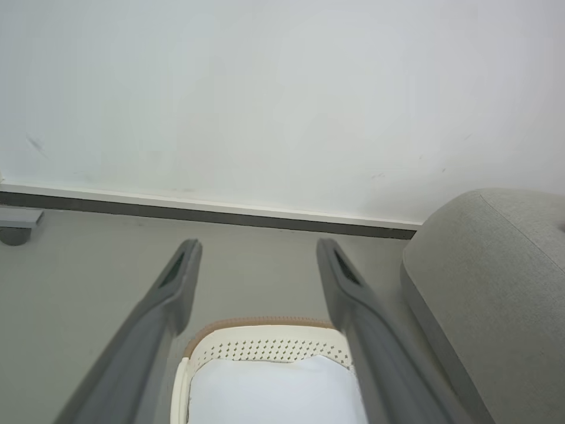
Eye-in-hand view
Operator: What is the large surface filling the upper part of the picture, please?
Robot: A white wall
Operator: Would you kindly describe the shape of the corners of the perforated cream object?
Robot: Rounded corners
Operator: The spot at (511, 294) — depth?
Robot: 47.1 cm
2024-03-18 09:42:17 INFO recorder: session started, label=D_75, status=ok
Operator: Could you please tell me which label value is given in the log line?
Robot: D_75
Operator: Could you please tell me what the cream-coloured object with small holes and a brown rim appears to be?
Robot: It appears to be a basket or bin with a white lining or cloth inside.
